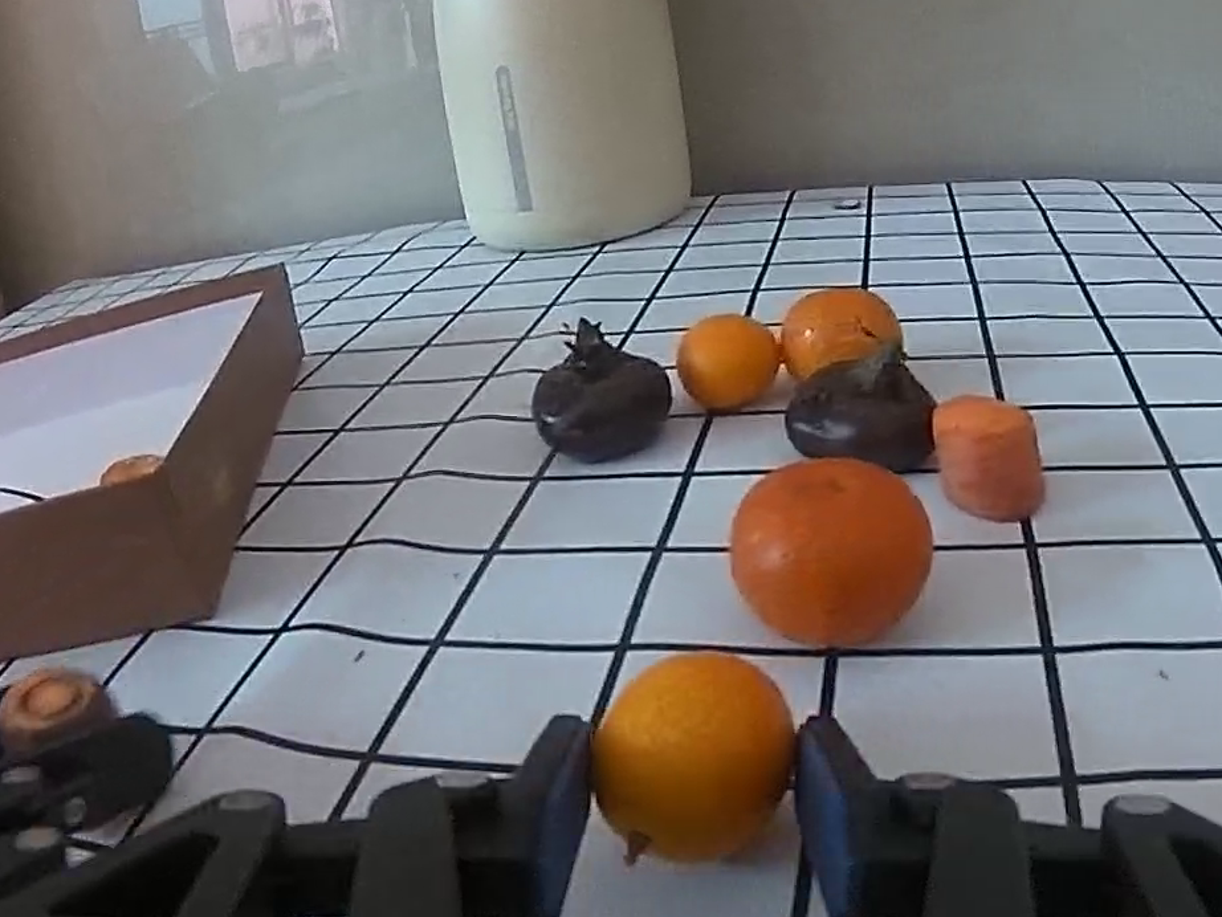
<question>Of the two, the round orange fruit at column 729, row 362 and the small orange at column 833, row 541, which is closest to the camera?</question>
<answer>The small orange</answer>
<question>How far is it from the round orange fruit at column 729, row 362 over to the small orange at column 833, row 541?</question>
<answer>Approx. 5.0 in</answer>
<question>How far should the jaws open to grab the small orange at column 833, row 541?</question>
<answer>Approx. 1.7 in</answer>
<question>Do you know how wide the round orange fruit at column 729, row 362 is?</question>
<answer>Approx. 1.3 in</answer>
